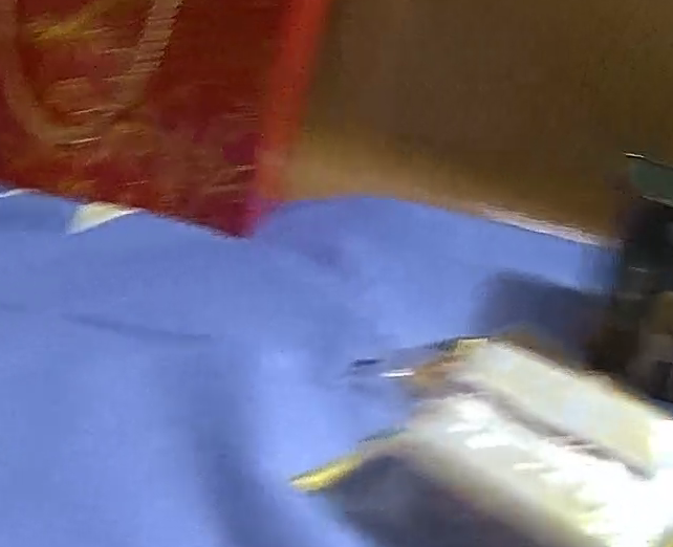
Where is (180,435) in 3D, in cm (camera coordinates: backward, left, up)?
(-23.6, 4.9, -4.8)

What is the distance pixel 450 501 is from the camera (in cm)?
21.0

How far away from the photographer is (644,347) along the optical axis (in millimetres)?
306

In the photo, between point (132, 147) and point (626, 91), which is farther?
point (626, 91)

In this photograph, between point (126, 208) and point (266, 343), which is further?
point (126, 208)

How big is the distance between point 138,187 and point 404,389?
19.9cm

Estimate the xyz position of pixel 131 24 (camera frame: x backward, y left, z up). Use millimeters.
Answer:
(-371, 106, 126)

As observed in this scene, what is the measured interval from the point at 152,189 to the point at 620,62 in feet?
0.986

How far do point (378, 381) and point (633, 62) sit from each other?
316mm

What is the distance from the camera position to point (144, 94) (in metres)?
0.384

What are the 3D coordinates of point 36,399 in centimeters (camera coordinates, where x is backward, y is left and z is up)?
(-24.3, 10.1, -3.7)

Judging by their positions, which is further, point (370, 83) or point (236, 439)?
point (370, 83)

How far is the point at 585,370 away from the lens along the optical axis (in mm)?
321

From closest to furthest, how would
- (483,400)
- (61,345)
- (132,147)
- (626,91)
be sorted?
(483,400)
(61,345)
(132,147)
(626,91)

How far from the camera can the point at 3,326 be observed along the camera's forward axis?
0.281m

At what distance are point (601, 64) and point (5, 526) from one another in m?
0.437

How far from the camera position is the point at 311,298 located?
1.095 ft

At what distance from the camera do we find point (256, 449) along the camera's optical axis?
233 mm

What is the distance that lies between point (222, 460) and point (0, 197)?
0.777 ft

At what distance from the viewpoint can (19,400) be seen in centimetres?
24.0

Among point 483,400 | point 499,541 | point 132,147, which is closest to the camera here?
point 499,541

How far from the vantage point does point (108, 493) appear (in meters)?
0.207

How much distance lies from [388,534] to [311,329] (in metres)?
0.117
